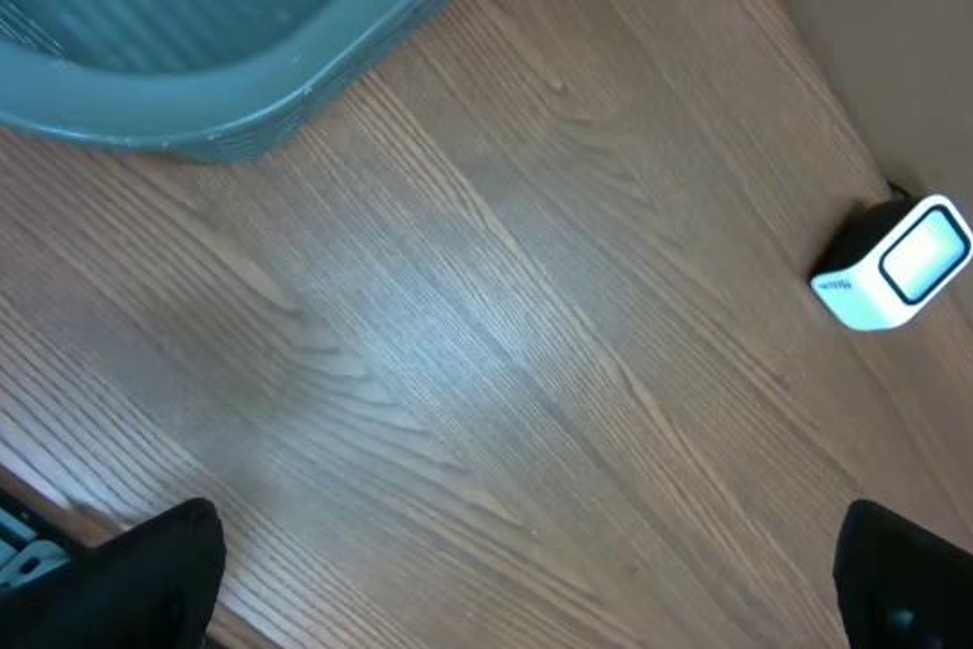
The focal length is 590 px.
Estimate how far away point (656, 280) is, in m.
0.54
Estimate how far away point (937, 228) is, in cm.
54.9
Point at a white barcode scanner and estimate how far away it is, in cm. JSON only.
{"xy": [900, 251], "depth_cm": 55.0}
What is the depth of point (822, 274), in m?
0.58
